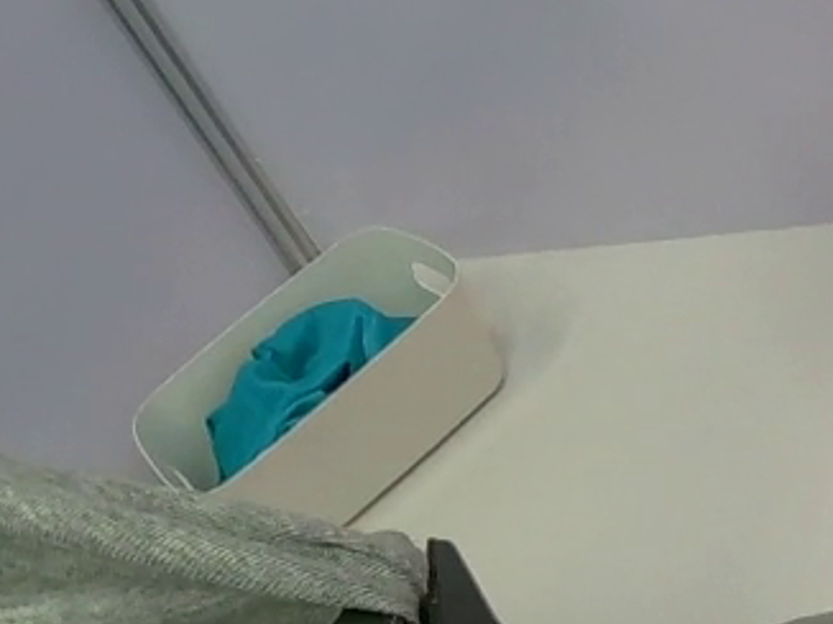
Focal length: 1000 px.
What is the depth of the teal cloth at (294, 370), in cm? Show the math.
Physical size ≈ 18.4 cm
Endpoints: (212, 441), (369, 306)
Apparent size = √((369 − 212)² + (441 − 306)²) = 207 px
Depth = focal length × physical size / apparent size = 1000 × 18.4 / 207 = 88.9 cm
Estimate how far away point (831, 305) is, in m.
0.748
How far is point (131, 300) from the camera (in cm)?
98.0
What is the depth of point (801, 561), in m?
0.611
